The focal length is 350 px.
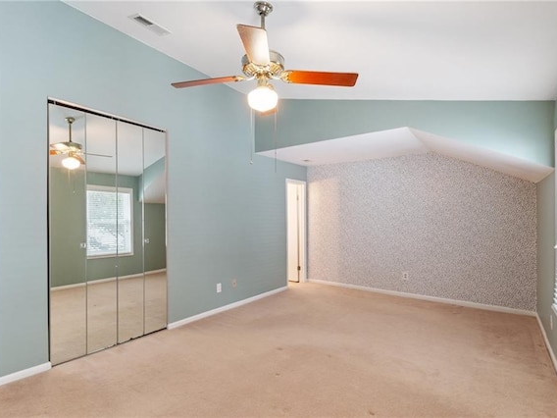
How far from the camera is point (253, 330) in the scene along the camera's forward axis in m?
3.84

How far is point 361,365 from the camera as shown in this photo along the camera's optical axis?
9.71ft

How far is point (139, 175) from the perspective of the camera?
3.59 metres

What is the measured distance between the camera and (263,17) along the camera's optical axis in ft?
8.10

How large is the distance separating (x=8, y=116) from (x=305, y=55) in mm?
2457

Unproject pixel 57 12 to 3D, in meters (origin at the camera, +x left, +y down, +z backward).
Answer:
(1.87, -1.66, -2.88)

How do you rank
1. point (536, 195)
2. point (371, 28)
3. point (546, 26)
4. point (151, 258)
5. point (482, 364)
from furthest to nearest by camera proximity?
point (536, 195), point (151, 258), point (482, 364), point (371, 28), point (546, 26)

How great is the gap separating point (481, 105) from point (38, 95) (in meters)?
4.10

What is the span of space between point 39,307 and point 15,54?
6.60 feet

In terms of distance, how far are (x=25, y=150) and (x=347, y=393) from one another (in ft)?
10.1

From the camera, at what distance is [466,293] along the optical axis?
16.4ft

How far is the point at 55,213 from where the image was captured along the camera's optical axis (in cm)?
289

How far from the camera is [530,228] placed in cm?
454

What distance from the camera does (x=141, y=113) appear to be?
358 cm

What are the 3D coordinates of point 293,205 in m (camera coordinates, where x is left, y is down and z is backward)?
(-0.29, -0.07, -6.67)

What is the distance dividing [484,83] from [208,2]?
94.4 inches

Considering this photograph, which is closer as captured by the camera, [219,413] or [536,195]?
[219,413]

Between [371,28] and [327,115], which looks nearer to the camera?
[371,28]

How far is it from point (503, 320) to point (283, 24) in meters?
4.19

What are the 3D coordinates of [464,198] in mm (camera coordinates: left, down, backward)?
(-2638, -146, -5013)

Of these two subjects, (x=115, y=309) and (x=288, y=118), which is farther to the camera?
(x=288, y=118)

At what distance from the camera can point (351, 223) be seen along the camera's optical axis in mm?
6090

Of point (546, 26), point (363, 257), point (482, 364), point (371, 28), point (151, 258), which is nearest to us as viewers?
point (546, 26)
